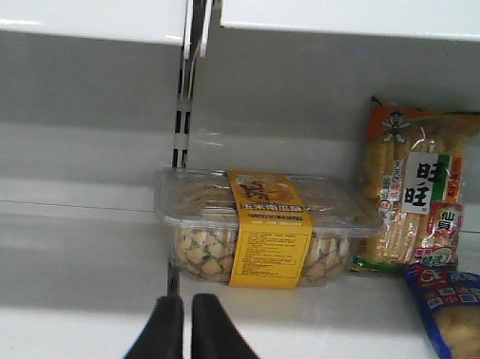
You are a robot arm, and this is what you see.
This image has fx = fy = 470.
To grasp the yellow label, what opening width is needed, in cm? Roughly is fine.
7 cm.
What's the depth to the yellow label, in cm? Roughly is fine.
46 cm.
